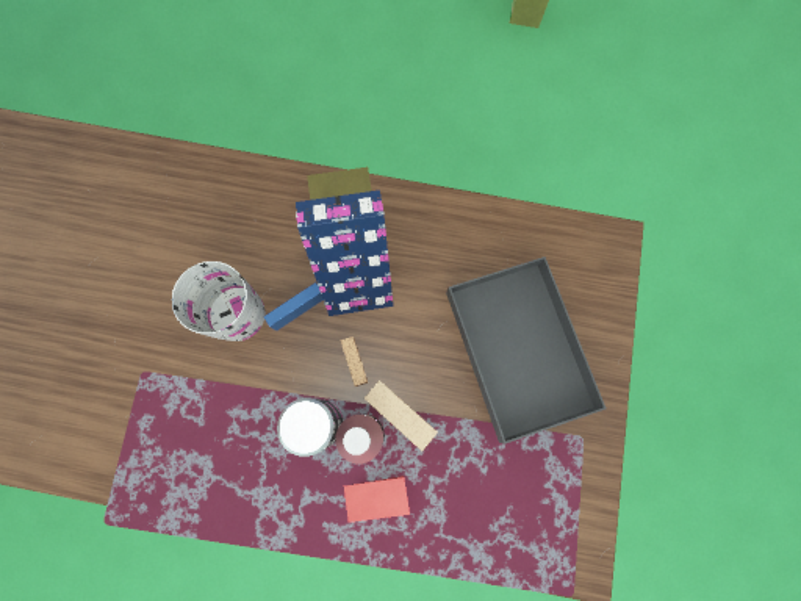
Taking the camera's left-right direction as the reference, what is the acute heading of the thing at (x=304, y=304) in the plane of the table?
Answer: about 35°
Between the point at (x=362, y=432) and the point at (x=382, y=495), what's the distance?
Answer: about 0.15 m
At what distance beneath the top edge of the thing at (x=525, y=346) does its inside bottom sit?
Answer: about 0.03 m
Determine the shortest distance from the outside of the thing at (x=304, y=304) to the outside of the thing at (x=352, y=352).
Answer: about 0.07 m
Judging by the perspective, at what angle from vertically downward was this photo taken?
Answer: about 12°
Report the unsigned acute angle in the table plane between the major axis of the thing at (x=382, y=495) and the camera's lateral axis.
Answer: about 9°
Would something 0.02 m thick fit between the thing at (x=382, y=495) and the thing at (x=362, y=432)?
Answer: yes
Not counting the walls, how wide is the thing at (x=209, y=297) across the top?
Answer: about 0.09 m
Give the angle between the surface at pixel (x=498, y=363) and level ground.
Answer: about 0°
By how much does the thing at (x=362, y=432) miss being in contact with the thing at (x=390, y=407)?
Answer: about 0.01 m
